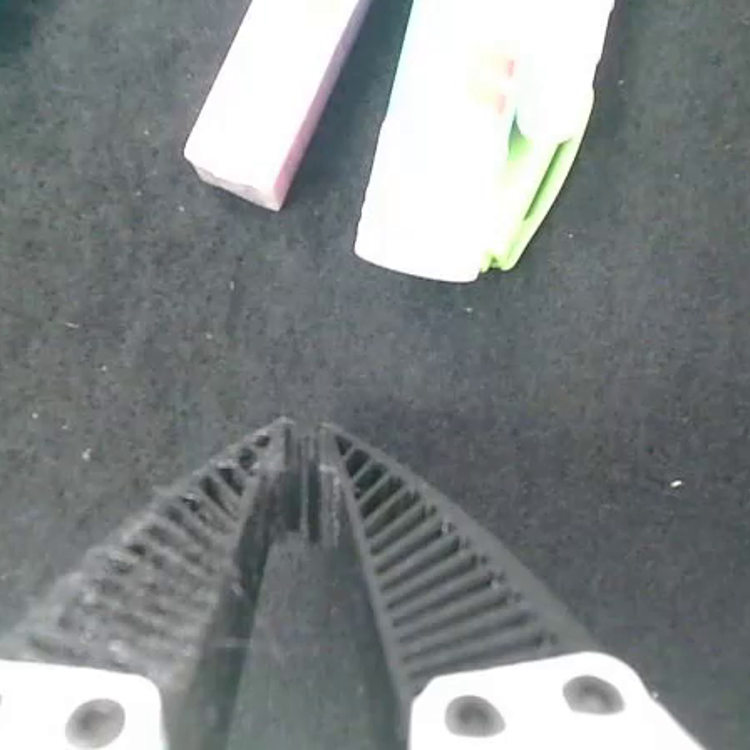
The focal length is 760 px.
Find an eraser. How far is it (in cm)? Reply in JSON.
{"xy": [293, 64], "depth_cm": 13.8}
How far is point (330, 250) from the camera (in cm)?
14.6
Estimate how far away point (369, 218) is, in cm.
12.9
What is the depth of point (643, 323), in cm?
14.3
